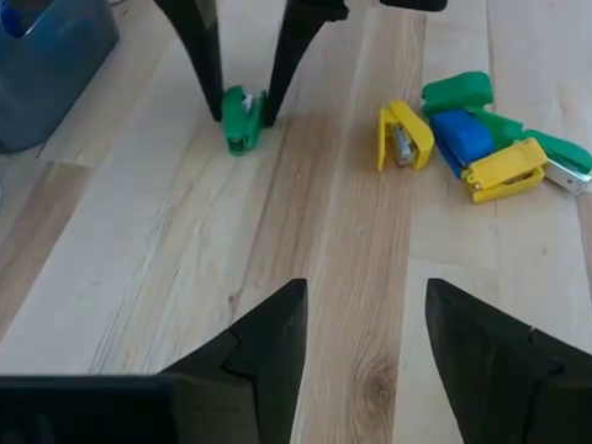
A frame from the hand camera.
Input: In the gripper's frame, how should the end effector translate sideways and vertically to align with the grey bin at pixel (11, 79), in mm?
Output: Left 179 mm, up 57 mm
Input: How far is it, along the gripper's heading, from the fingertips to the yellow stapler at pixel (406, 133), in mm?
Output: 124 mm
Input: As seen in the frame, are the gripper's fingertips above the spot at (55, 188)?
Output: No
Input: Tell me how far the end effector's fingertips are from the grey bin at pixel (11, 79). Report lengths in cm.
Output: 22.4 cm
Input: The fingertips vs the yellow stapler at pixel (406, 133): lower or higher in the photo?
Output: Lower
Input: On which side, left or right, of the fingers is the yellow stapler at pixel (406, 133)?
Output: Right
